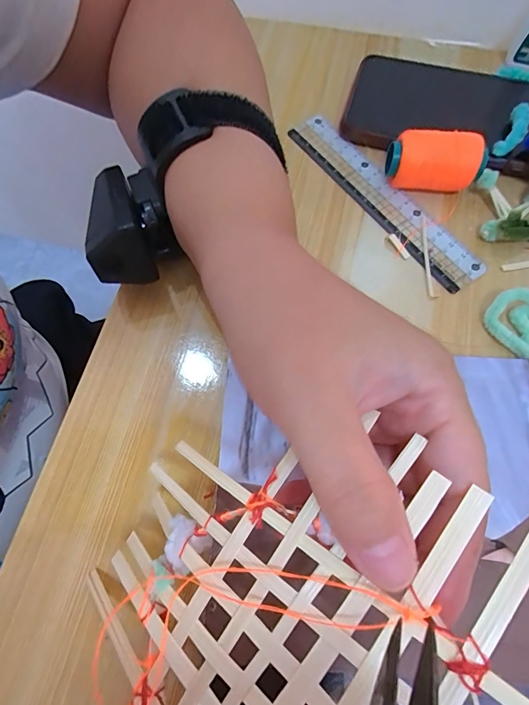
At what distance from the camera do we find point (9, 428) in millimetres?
238

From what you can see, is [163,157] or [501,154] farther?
[501,154]

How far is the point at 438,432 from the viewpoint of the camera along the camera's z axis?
11.1 centimetres

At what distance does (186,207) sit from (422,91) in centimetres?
26.1

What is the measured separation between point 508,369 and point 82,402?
0.222 meters

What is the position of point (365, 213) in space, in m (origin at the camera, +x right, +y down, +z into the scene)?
(0.064, -0.087, 0.243)

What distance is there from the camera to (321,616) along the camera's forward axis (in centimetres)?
10.0

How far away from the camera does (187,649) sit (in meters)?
0.113

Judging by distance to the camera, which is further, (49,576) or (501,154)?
(501,154)

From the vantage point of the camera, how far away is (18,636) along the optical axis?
0.477 feet

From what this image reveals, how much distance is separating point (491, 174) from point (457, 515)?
0.727ft

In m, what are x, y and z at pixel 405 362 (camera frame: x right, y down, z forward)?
(0.043, 0.004, 0.112)

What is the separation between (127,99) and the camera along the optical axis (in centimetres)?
21.3

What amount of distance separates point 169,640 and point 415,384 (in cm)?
12.0

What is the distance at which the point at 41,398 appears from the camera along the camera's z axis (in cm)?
26.5

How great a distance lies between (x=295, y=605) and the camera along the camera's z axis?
103mm

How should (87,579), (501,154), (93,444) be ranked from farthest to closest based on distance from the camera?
(501,154) → (93,444) → (87,579)

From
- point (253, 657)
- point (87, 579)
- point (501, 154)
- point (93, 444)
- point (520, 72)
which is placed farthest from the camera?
point (520, 72)

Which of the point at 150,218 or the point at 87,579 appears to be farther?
the point at 150,218

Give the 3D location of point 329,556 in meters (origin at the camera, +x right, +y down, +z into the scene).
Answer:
(0.020, 0.063, 0.107)

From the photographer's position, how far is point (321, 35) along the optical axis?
0.307m

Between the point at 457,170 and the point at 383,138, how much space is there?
0.057m

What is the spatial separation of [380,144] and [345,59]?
8.0 centimetres
